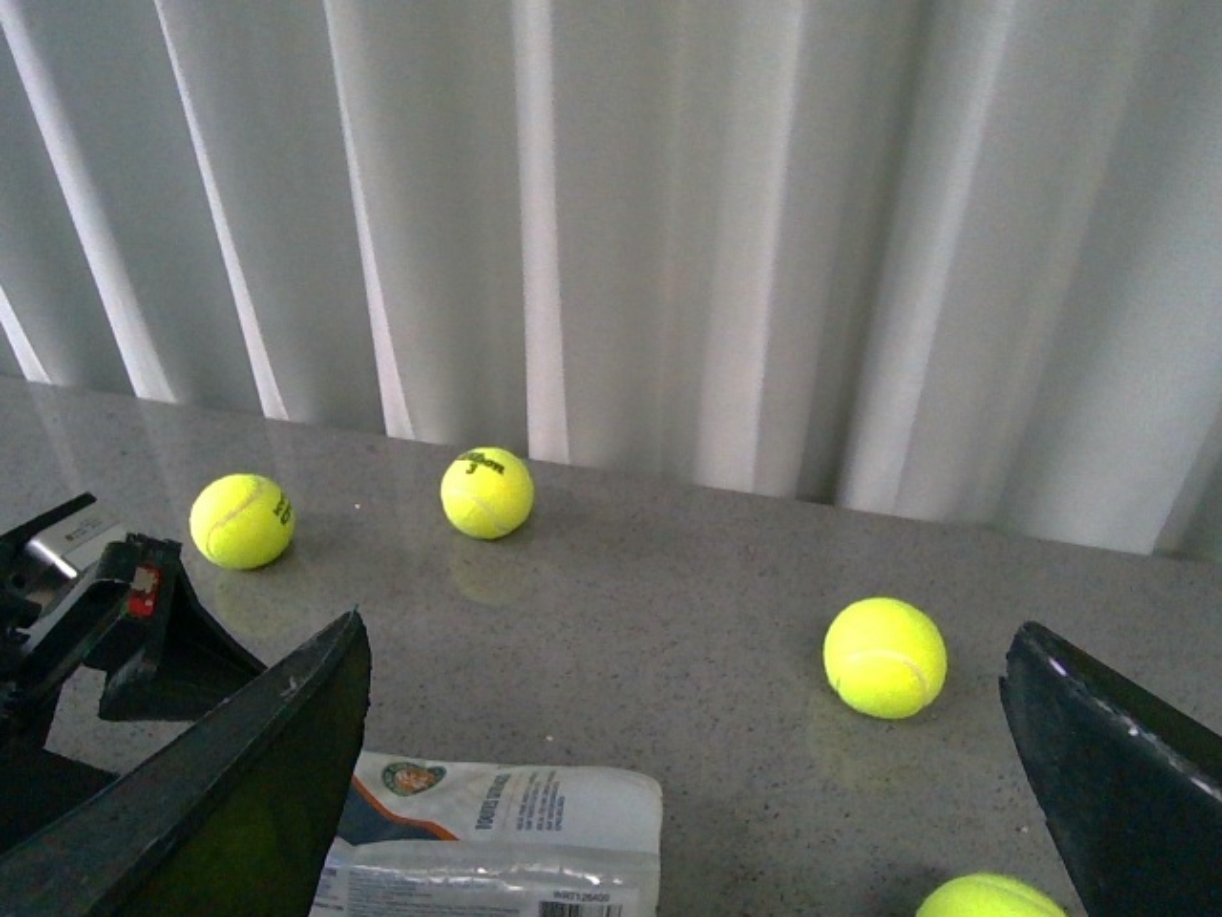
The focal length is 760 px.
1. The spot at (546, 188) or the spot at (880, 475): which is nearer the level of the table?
spot at (880, 475)
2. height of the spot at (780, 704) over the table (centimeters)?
0.0
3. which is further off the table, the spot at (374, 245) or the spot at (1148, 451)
spot at (374, 245)
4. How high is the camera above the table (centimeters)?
35.1
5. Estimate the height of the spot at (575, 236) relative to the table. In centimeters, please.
21.0
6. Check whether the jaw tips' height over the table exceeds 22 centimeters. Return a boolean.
true
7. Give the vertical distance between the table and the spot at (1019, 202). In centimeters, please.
25.6
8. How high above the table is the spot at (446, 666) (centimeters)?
0.0
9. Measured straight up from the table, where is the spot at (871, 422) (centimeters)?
8.0
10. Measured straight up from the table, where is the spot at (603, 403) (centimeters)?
6.2
